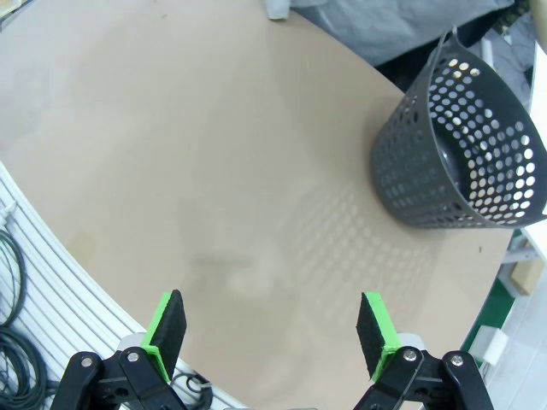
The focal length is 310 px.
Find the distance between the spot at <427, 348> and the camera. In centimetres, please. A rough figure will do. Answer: About 45cm from the camera.
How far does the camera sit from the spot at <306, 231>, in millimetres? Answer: The camera is 447mm from the spot at <306, 231>.
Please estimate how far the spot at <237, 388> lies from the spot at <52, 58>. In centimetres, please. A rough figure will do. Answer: Roughly 66cm in a straight line.
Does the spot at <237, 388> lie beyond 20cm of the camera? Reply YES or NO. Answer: YES
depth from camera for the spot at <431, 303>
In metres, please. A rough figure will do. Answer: Looks like 0.46m.
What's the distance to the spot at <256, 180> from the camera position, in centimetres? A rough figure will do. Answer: It's 45cm away.
